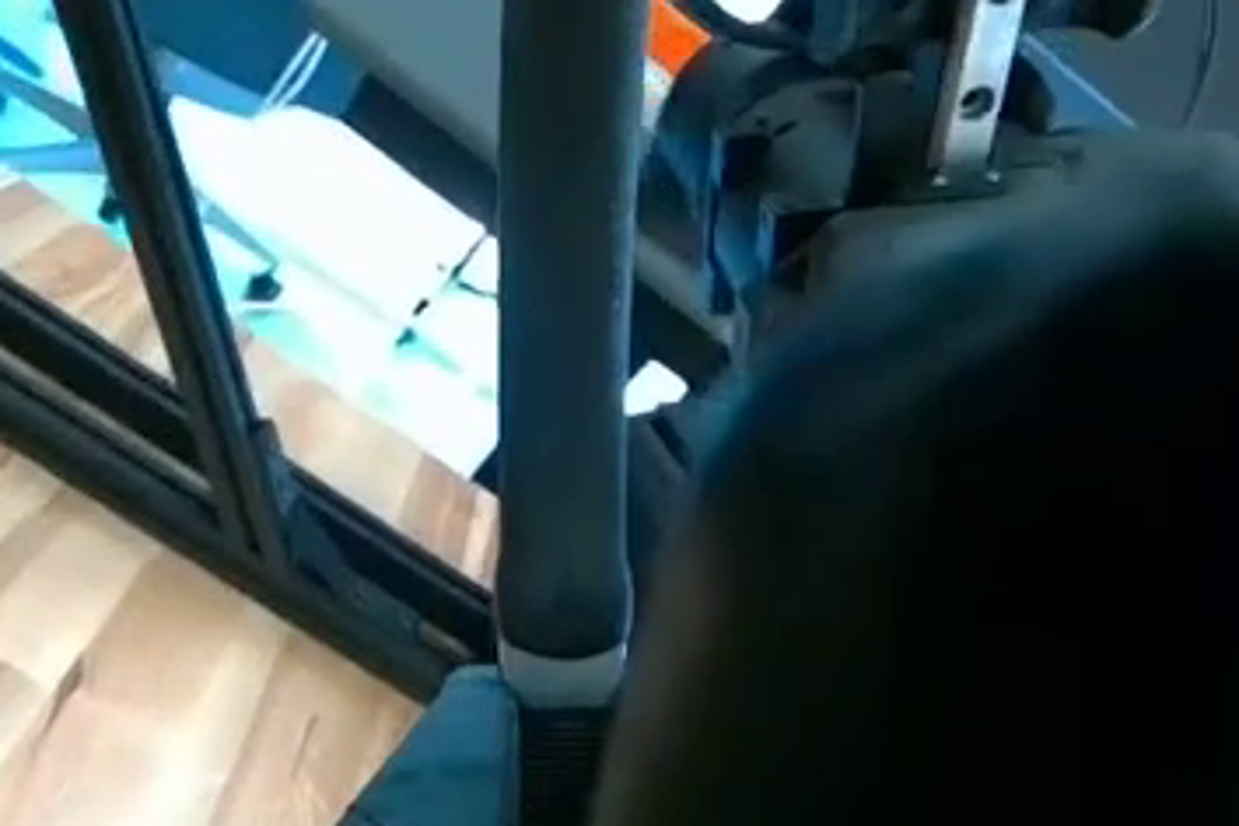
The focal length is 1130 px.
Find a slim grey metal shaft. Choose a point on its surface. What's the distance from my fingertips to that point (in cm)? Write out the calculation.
Where the fingertips would meet: pixel (572, 714), depth ≈ 10.9 cm
Slim grey metal shaft: pixel (572, 274), depth ≈ 8.9 cm
Forward = object depth − fingertip depth = 8.9 − 10.9 = -2.0 cm
Right of the fingertips ≈ -0.2 cm
Down from the fingertips ≈ -3.8 cm
Distance = √(forward² + right² + down²) = √((-2.0)² + (-0.2)² + (-3.8)²) = 4.3 cm
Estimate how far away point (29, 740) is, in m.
0.354
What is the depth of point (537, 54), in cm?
8.6
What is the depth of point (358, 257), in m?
2.446
